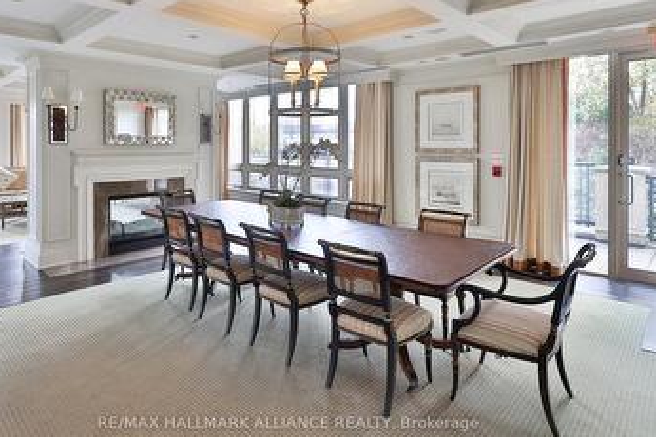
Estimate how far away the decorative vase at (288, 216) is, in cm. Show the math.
Opposite edges: (268, 216), (304, 218)
Real size ≈ 29.5 cm
Size in the image = √((304 - 268)² + (218 - 216)²) = 36 px
Focal length ≈ 440 px
Distance from the camera = focal length · real size / size in the image = 440 · 29.5 / 36 = 360.6 cm
